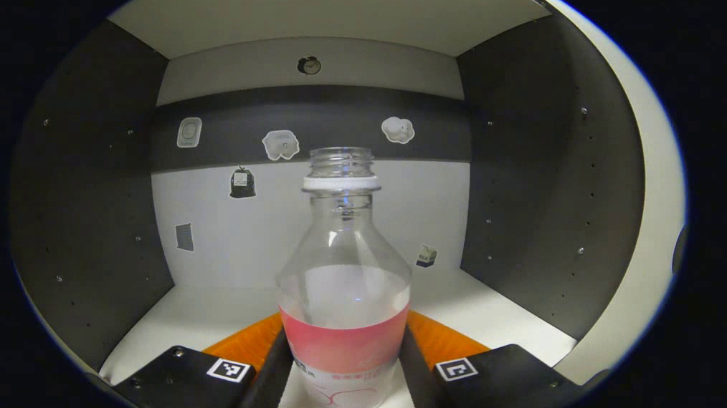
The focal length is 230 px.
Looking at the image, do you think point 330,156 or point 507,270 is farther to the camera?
point 507,270

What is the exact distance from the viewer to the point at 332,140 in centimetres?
28.2

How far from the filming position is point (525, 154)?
0.719 feet

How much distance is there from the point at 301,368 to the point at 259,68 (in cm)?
37.2

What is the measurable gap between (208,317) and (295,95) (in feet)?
1.135

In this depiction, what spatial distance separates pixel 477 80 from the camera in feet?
0.896

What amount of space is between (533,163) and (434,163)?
144mm

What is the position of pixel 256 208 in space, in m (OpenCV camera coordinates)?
(-0.139, 0.006, 0.274)

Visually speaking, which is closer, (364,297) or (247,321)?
(364,297)

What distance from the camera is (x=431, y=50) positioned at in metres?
0.291

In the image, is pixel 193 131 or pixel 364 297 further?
pixel 193 131

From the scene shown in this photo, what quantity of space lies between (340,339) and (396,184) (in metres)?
0.254

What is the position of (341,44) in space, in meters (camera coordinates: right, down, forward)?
(-0.025, -0.272, 0.262)

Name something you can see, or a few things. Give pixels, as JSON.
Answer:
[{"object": "clear bottle", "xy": [344, 285]}]

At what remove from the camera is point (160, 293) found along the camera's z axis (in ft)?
0.691

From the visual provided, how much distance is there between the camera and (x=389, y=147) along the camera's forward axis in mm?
299

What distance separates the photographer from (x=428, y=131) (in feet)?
1.010

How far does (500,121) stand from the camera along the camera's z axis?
9.95 inches
